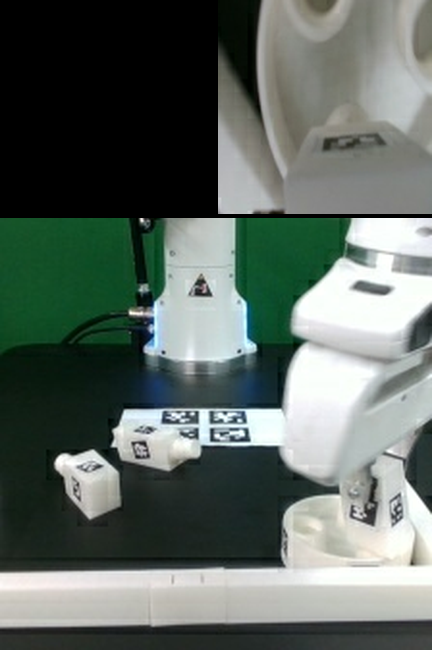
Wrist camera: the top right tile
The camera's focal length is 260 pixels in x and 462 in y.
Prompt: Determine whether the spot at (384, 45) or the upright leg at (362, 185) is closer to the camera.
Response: In the depth comparison of the spot at (384, 45) and the upright leg at (362, 185), the closer one is the upright leg at (362, 185).

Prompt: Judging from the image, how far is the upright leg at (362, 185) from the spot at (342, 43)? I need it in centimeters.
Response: In the real scene, the upright leg at (362, 185) and the spot at (342, 43) are separated by 8.1 centimeters, point to point.

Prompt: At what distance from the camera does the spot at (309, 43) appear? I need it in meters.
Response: The spot at (309, 43) lies at roughly 0.139 meters from the camera.

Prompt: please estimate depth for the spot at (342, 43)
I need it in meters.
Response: The estimated depth of the spot at (342, 43) from the camera is 0.139 meters.

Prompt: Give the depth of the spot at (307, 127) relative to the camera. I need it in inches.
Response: Seen from the camera, the spot at (307, 127) lies at a depth of 5.7 inches.

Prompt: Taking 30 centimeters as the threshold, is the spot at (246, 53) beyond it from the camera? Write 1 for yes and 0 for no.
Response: 0

